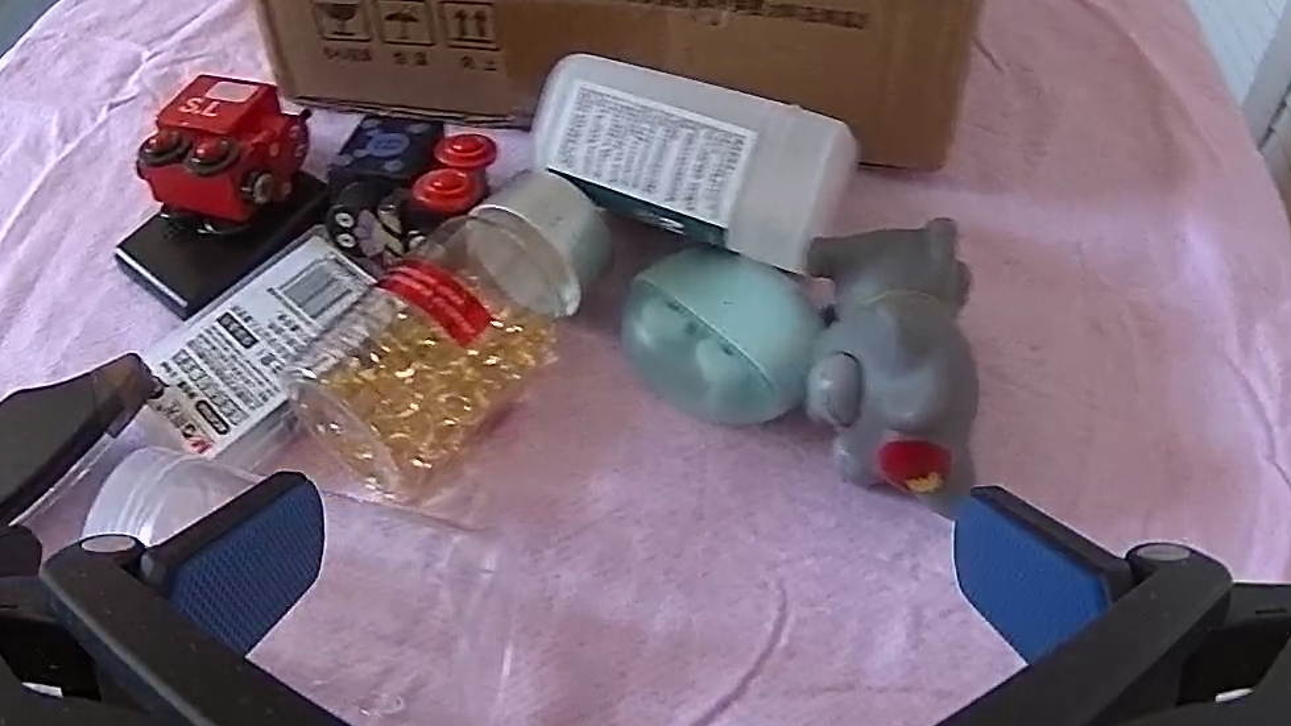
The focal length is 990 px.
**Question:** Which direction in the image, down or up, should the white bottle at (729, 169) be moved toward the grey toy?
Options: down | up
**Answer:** down

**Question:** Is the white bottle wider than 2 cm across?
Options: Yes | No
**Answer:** Yes

